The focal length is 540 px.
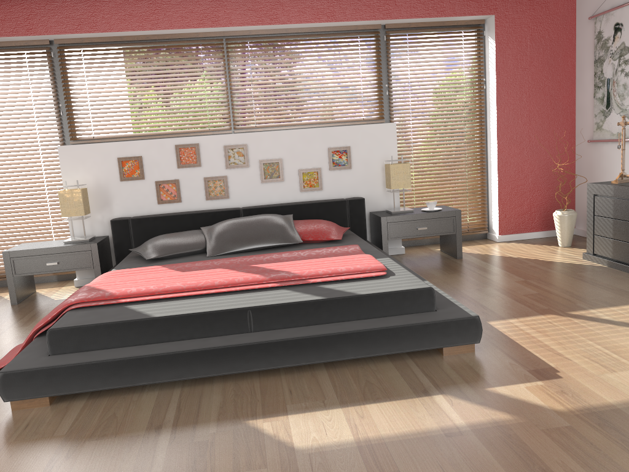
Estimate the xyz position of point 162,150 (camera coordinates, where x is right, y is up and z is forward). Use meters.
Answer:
(-1.29, 0.72, 4.64)

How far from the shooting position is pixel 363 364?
8.55ft

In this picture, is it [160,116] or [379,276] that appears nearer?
[379,276]

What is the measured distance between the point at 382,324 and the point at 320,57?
127 inches

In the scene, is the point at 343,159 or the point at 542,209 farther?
the point at 542,209

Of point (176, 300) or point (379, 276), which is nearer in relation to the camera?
point (176, 300)

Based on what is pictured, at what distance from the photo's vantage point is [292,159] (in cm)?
480

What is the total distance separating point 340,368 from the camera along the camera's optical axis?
2572mm

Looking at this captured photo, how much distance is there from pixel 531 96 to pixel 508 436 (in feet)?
13.2

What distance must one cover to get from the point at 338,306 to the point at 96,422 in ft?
3.83

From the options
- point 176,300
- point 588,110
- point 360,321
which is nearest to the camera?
point 360,321

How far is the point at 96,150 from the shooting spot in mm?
4564

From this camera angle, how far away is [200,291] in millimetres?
2876

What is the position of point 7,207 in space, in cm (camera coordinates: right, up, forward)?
(-271, 25, 480)

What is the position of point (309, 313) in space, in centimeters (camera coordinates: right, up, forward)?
(-2, -38, 264)

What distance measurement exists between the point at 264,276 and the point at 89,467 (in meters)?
1.34

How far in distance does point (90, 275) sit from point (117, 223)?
0.58 m

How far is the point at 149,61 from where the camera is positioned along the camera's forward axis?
188 inches

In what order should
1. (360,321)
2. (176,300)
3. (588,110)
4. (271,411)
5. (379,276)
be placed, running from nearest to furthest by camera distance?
(271,411) < (360,321) < (176,300) < (379,276) < (588,110)

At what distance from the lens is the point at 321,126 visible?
5.09 metres

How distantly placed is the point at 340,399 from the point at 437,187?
11.3 feet

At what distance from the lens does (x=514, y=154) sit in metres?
5.18

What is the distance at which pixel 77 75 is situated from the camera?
4.72m
